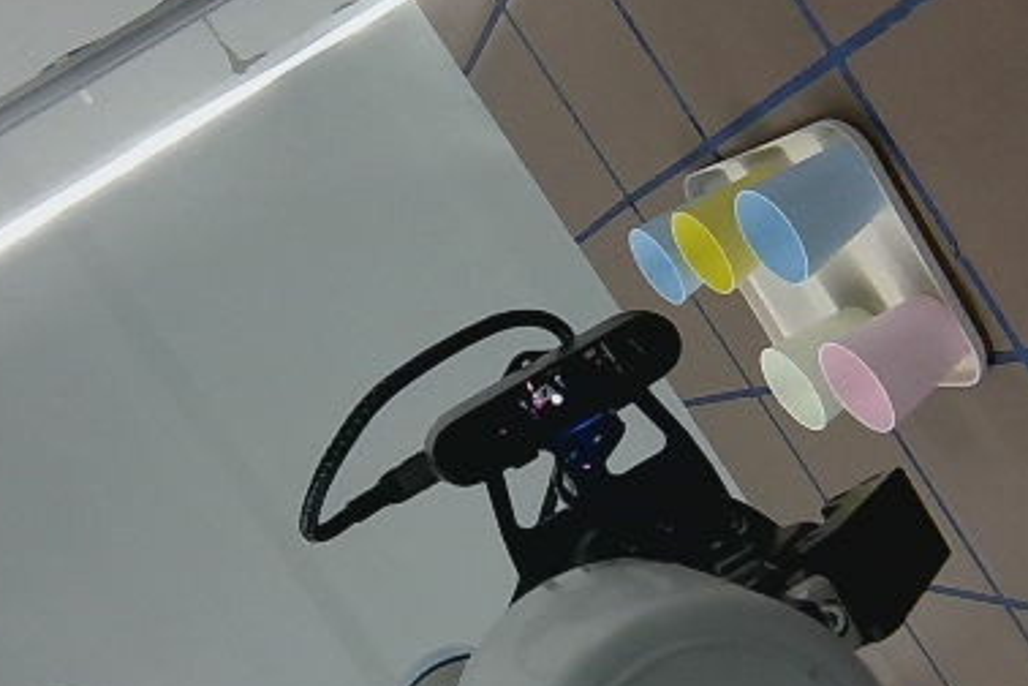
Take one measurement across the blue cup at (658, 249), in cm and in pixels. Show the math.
Actual size ≈ 7.9 cm
Edge pixels: (647, 220), (680, 304)
Size in the image = √((680 − 647)² + (304 − 220)²) = 90 px
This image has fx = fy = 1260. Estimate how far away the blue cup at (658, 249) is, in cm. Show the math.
Distance = focal length × actual size / size in the image = 1260 × 7.9 / 90 = 110.6 cm
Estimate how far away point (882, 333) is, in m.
0.891
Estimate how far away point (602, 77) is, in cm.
118.8
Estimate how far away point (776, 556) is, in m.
0.311
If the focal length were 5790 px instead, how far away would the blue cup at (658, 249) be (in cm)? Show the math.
Distance = focal length × actual size / size in the image = 5790 × 7.9 / 90 = 508.2 cm
